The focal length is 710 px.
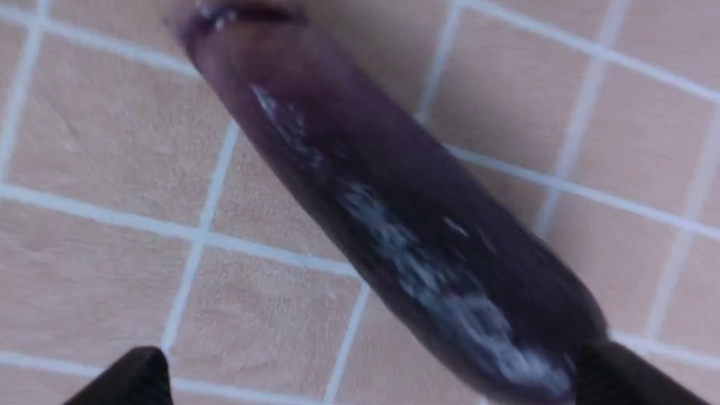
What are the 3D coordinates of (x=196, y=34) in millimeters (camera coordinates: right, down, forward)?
(-38, -39, 166)

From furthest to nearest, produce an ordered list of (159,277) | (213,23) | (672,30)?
(672,30) → (159,277) → (213,23)

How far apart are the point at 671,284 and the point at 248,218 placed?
0.149m

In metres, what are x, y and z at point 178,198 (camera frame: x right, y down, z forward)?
(-0.047, -0.001, 0.183)

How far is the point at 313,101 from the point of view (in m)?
0.160

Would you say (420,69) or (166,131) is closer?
(166,131)

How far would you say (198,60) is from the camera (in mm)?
168

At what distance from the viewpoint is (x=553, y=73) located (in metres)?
0.216

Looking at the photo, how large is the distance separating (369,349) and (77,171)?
9.4 cm

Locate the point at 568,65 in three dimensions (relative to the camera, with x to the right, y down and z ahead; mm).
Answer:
(63, -42, 218)

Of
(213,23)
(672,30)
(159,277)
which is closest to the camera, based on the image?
(213,23)

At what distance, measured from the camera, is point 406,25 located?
19.8cm

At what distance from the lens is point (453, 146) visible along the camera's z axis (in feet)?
0.680

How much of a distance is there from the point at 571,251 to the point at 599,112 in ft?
0.146

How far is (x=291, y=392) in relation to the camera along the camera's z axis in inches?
7.93

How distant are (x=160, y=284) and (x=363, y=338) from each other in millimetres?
60

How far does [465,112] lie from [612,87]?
5.2 centimetres

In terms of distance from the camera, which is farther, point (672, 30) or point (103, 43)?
point (672, 30)

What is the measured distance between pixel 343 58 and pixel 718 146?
145 millimetres

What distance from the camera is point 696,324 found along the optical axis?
250mm

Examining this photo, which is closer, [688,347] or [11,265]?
[11,265]

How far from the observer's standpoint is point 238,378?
0.195 metres

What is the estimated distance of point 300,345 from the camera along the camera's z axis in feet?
0.657
